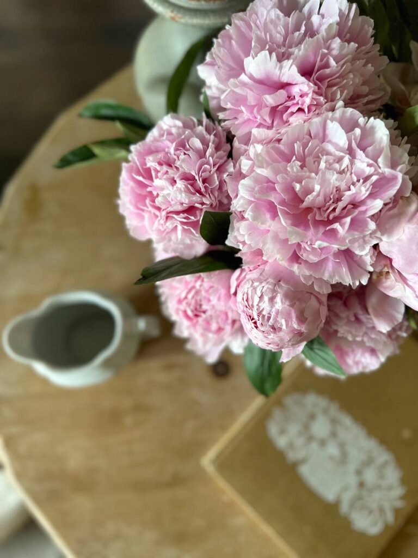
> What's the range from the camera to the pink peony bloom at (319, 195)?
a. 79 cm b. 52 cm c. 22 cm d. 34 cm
b
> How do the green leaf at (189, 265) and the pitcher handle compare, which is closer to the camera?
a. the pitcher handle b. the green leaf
b
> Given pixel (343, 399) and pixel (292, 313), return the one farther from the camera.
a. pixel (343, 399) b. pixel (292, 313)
a
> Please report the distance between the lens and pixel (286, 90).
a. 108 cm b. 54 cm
b
